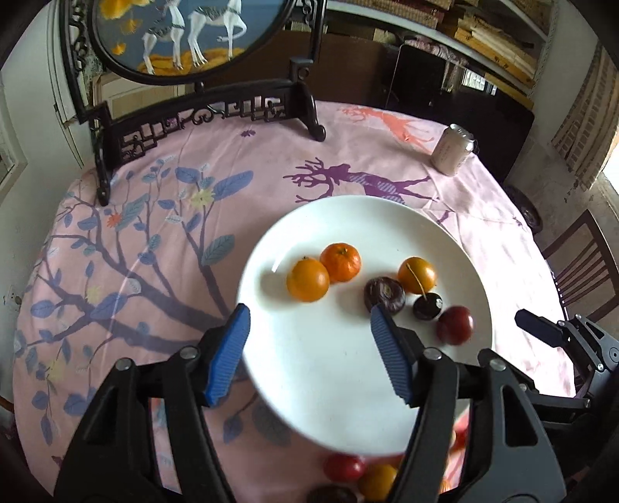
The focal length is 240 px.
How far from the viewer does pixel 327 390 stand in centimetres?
16.7

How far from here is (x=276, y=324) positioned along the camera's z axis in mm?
192

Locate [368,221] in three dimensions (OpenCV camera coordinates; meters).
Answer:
(0.066, -0.027, 0.261)

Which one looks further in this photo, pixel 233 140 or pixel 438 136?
pixel 438 136

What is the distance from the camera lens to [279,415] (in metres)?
0.129

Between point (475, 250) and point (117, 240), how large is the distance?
0.482 metres

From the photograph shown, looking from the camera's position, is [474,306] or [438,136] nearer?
[474,306]

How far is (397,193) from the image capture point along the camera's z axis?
0.322m

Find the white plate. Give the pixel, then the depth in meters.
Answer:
(329, 387), 0.170 meters

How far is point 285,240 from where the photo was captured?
0.738 feet

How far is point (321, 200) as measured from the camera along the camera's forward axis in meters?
0.246

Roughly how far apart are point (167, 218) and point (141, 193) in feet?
0.256

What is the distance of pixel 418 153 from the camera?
1.357 feet

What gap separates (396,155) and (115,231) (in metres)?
0.463

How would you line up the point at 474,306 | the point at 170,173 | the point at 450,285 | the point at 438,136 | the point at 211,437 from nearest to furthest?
1. the point at 211,437
2. the point at 474,306
3. the point at 450,285
4. the point at 170,173
5. the point at 438,136

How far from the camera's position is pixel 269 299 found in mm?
200

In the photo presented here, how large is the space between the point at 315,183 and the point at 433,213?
0.172 meters

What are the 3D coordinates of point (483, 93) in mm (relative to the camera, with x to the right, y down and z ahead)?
(1498, -1316, 1315)

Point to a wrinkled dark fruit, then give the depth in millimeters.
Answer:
[384, 295], 203 millimeters
